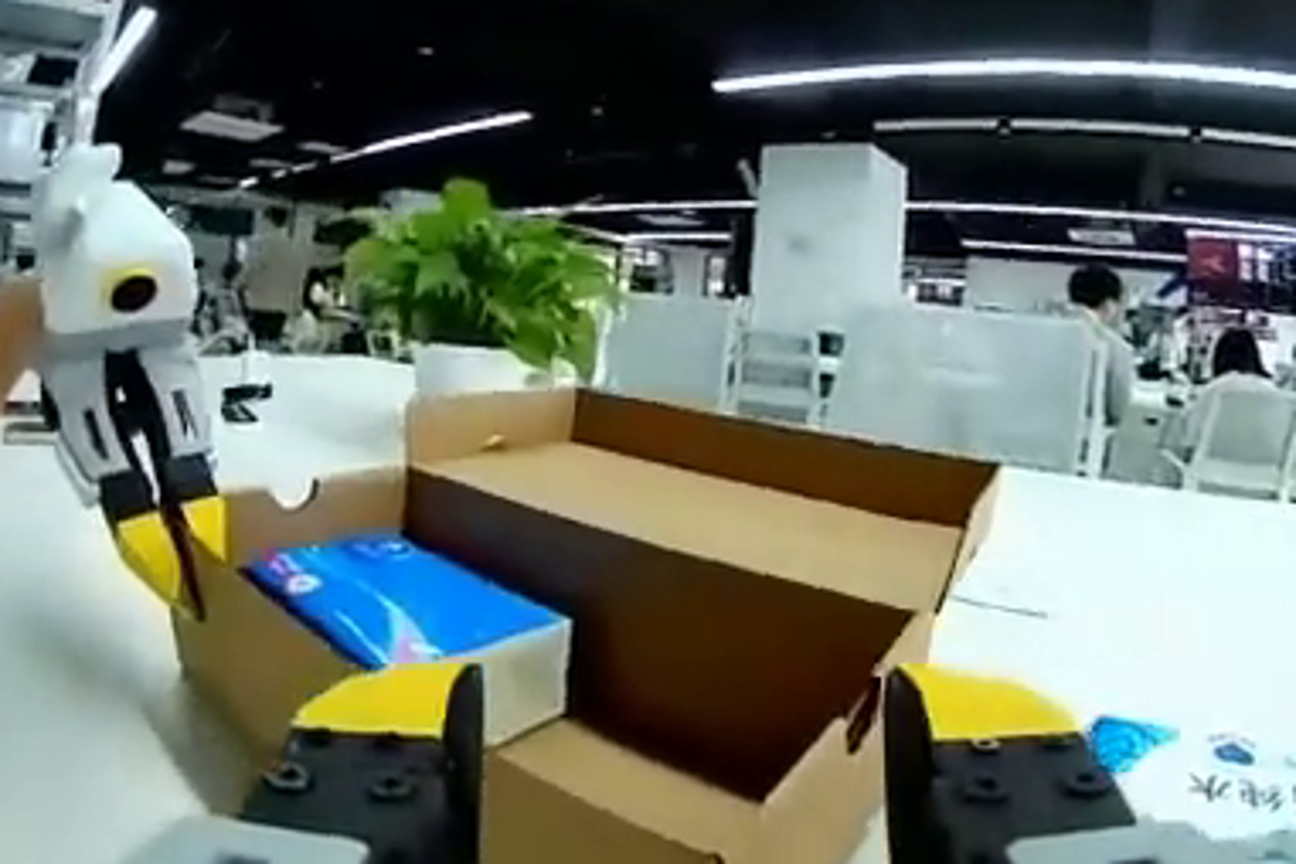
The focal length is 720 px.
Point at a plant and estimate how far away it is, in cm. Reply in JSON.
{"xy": [460, 270], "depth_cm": 83.3}
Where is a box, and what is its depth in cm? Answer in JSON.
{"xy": [743, 573], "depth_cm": 27.0}
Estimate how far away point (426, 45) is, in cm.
410.3
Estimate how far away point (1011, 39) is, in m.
3.150
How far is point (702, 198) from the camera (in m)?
5.092
